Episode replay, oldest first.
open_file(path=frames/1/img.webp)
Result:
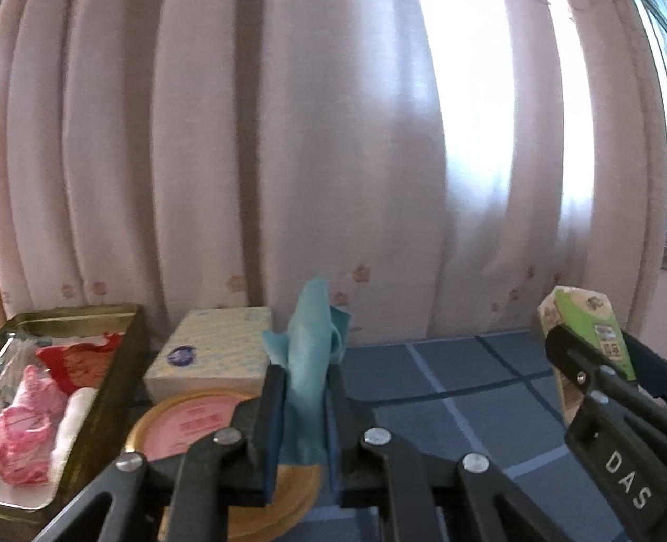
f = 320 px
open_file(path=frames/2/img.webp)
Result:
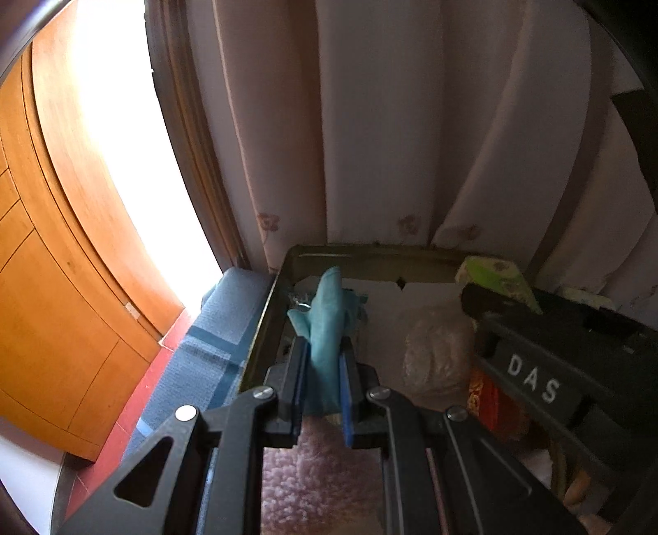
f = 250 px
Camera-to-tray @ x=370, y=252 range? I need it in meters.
0.191m
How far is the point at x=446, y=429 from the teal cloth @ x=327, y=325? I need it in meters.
0.069m
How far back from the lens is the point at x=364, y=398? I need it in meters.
0.074m
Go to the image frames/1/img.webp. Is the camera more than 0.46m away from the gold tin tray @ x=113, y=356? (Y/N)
N
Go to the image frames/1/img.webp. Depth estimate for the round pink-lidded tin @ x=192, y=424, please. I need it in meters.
0.153m
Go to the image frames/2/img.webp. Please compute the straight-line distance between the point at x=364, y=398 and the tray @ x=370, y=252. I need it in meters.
0.133m
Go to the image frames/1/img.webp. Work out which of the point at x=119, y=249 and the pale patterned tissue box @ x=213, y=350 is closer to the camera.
The pale patterned tissue box @ x=213, y=350
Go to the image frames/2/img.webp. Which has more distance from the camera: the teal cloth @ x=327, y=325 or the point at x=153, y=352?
The point at x=153, y=352
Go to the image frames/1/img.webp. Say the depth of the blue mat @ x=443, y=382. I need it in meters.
0.289m
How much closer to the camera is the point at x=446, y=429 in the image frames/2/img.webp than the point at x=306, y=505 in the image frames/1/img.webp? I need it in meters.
0.069m
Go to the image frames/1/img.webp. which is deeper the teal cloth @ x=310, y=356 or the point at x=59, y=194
The point at x=59, y=194
